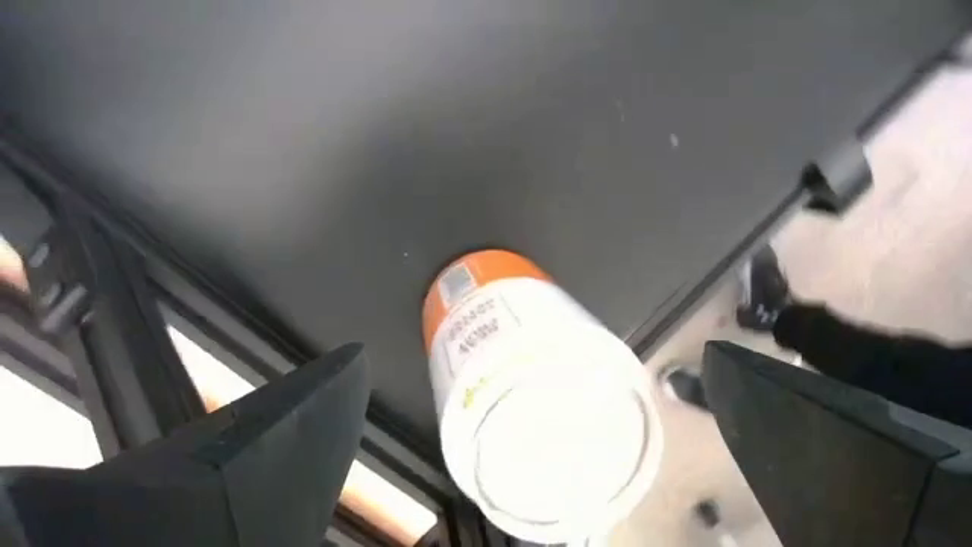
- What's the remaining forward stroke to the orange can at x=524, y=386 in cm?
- 1.7 centimetres
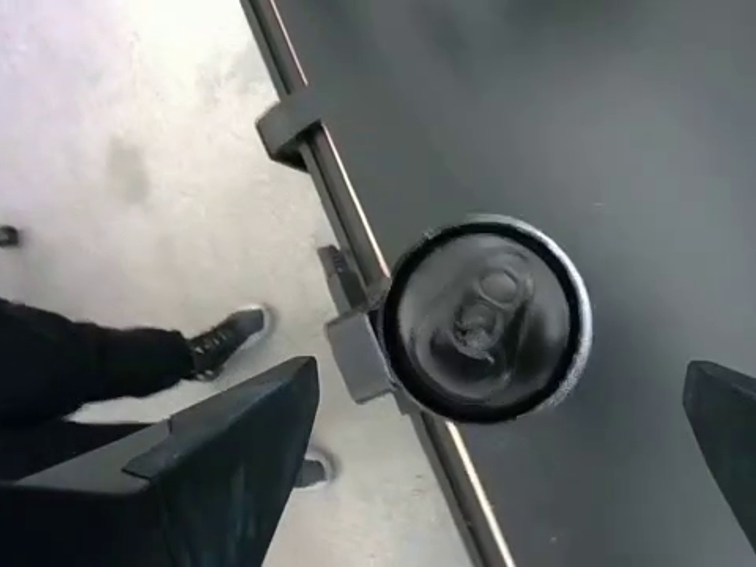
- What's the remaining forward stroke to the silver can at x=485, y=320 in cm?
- 2.4 centimetres
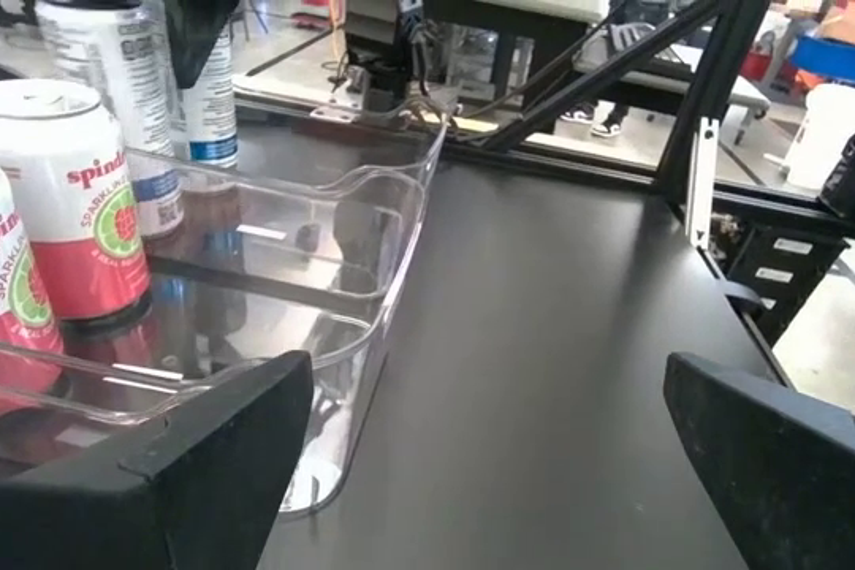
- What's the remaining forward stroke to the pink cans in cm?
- 16.7 centimetres
